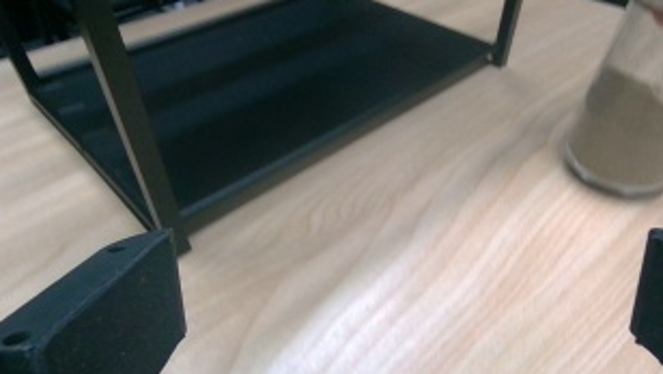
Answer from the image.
Range to pixel [192, 274]?
Answer:
184 mm
Range to pixel [358, 181]?
Answer:
225 mm
Range to pixel [621, 78]?
Answer:
186 mm
Range to pixel [625, 312]?
Answer:
167 mm
Range to pixel [128, 183]?
Answer:
211 mm
Range to pixel [440, 198]?
Answer:
214 mm
